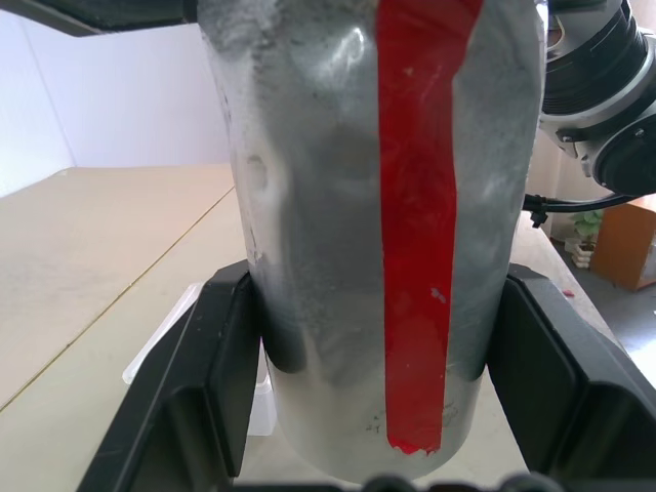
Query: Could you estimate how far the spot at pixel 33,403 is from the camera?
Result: The spot at pixel 33,403 is at a depth of 24.6 cm.
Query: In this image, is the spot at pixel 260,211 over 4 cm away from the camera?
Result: yep
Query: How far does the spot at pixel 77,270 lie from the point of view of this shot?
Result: The picture puts the spot at pixel 77,270 at a depth of 39.0 cm.
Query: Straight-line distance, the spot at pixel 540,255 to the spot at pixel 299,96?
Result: The spot at pixel 540,255 and the spot at pixel 299,96 sit about 32.2 cm from each other.
